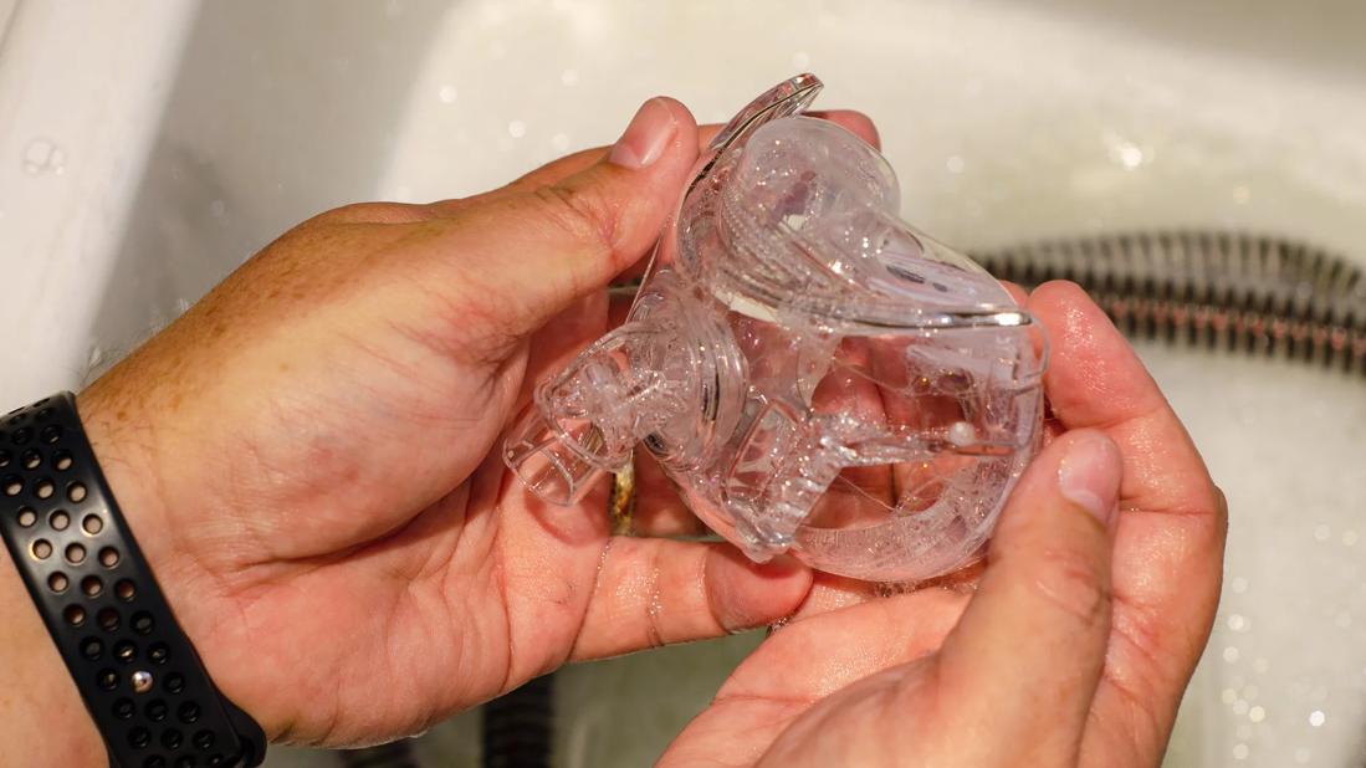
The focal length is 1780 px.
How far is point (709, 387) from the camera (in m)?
0.34
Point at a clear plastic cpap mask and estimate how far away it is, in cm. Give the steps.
Pixel: (803, 362)
Endpoints: (635, 301), (1033, 449)
Size in the image = √((1033 - 635)² + (449 - 301)²) = 425 px
Actual size ≈ 8.3 cm
Depth = focal length · actual size / size in the image = 1780 · 8.3 / 425 = 34.8 cm
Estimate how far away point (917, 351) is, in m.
0.34
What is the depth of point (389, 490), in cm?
35.6
